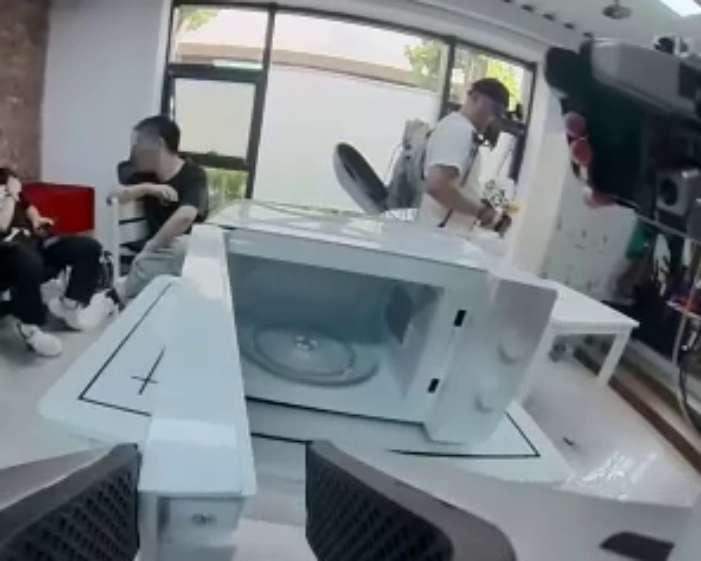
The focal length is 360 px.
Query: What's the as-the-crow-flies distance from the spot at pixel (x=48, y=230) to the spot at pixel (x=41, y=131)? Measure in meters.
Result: Approx. 1.757 m.
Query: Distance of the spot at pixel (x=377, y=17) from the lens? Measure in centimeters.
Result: Approx. 298.1 cm.
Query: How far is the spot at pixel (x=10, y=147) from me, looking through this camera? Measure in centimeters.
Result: Approx. 199.2 cm.
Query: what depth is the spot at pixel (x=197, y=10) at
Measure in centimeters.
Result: Approx. 265.3 cm.
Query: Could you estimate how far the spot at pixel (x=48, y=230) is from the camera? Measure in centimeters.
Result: Approx. 160.7 cm.
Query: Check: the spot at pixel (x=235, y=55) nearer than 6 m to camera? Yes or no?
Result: Yes.
